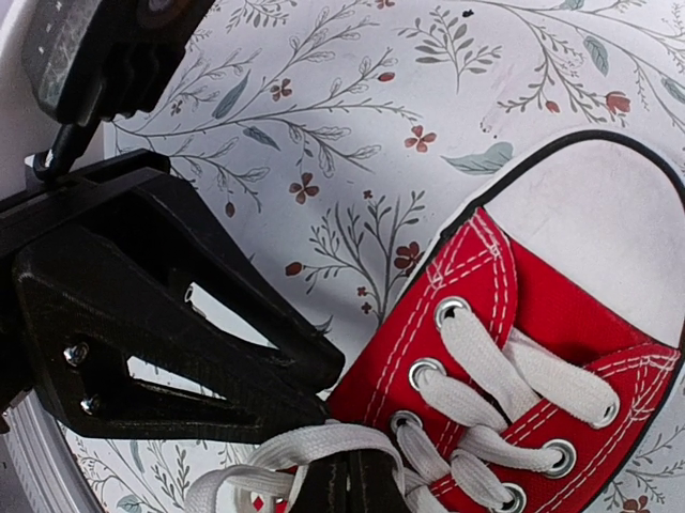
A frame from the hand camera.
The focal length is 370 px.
From the lens, the spot at (309,164) is about 0.160m away.
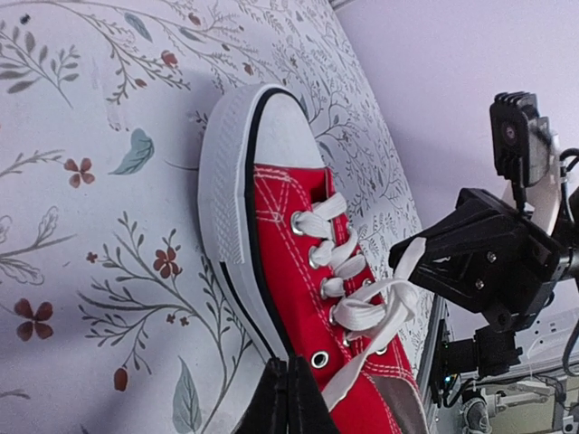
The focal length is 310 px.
From the lens, the spot at (405,244) is about 0.175m away.
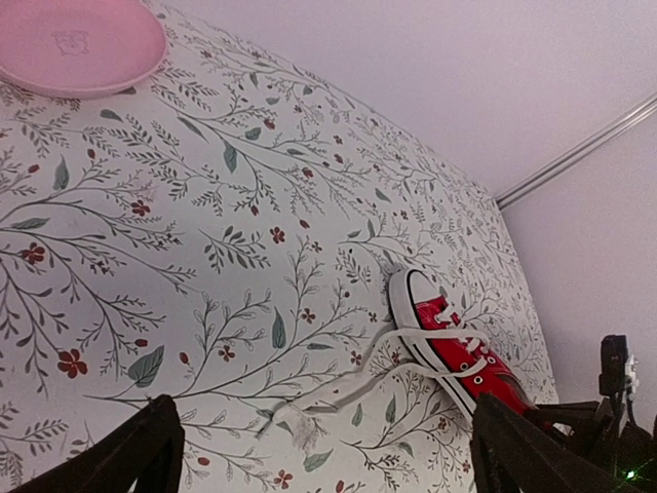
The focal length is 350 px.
From the lens, the spot at (99,42) is about 0.267m away.
